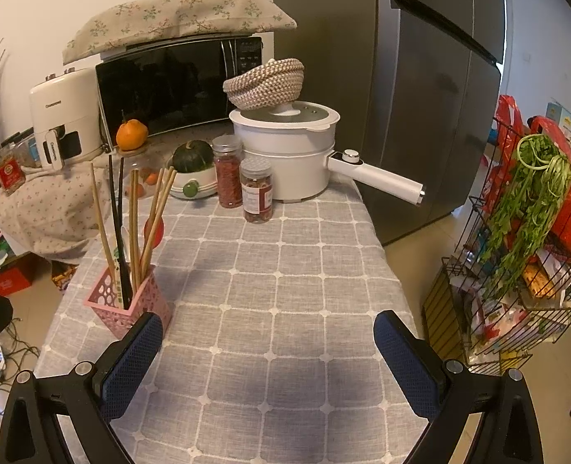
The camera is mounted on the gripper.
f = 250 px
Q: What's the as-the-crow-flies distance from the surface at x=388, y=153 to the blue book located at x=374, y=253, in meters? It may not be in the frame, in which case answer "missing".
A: missing
Q: how far past the surface at x=328, y=240 is the surface at x=480, y=157, depth-wise
Give it in meters.
A: 0.479
Q: Need depth of the surface at x=115, y=301 from the camera. Give it in meters.
A: 0.280
